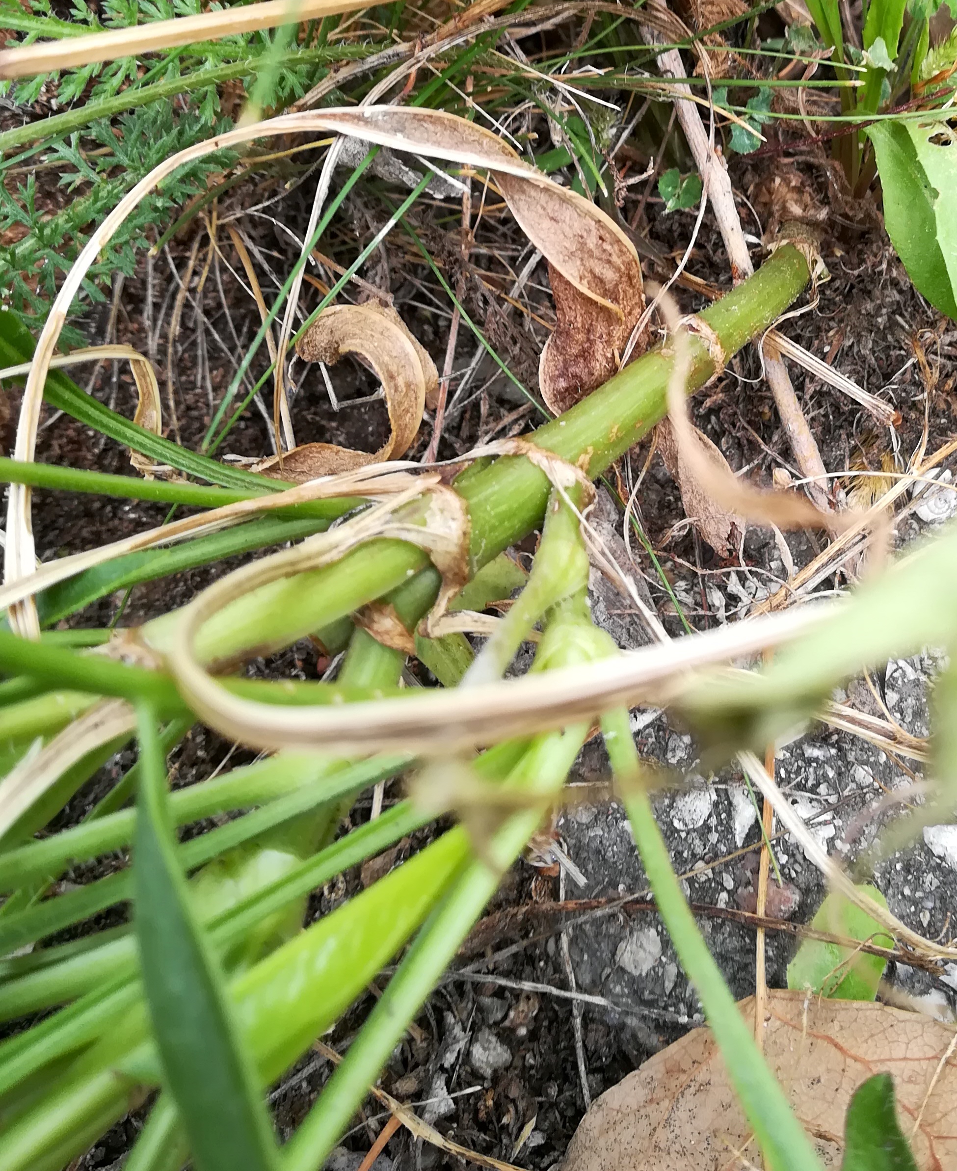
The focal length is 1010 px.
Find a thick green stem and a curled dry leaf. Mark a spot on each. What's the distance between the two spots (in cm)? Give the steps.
Thick green stem: pixel (538, 589), depth ~ 14.1 cm
Curled dry leaf: pixel (554, 232), depth ~ 17.6 cm
Offset across the image ~ 6.3 cm
Depth offset = 17.6 - 14.1 = 3.5 cm
Distance = sqrt(offset across the image**2 + depth offset**2) = sqrt(6.3**2 + 3.5**2) = 7.2 cm
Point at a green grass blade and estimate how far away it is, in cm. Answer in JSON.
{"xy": [168, 563], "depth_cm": 14.9}
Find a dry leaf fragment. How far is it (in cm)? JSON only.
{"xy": [391, 371], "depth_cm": 18.1}
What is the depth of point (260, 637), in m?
0.130
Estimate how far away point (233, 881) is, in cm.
14.4
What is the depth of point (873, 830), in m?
0.202
